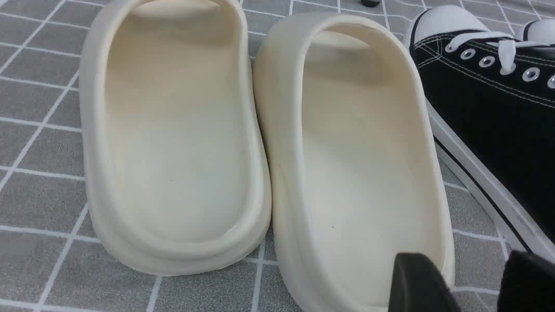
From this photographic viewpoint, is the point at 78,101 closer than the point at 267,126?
No

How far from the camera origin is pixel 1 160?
10.72 inches

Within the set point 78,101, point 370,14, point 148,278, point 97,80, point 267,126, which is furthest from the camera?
point 370,14

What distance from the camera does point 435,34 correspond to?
0.343 m

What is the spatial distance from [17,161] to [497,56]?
0.295m

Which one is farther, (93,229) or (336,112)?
(336,112)

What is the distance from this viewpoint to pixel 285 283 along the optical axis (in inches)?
9.09

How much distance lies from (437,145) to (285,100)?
0.415ft

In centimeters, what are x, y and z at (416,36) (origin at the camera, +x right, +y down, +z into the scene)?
(10.5, -9.0, 35.7)

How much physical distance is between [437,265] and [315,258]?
62 mm

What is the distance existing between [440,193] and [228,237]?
0.116m

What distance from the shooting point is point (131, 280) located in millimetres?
228

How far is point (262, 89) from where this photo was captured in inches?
12.21

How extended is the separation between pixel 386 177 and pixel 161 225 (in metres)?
0.134

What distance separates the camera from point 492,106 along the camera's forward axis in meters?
0.290

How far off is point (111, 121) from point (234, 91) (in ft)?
0.241

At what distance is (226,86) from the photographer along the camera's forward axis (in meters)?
0.300

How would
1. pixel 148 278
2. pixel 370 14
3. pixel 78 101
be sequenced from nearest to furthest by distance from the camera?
pixel 148 278, pixel 78 101, pixel 370 14

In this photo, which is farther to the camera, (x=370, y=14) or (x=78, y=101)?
(x=370, y=14)

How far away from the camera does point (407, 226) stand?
250 mm

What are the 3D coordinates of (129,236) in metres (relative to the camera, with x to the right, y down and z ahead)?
(-0.067, 0.037, 0.213)

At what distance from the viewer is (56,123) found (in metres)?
0.301

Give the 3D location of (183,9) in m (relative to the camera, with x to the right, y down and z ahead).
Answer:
(-0.061, -0.095, 0.311)
